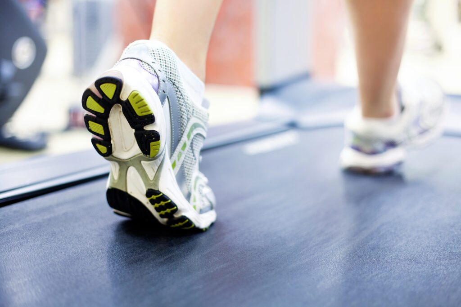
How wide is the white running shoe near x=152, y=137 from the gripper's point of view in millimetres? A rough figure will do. 112
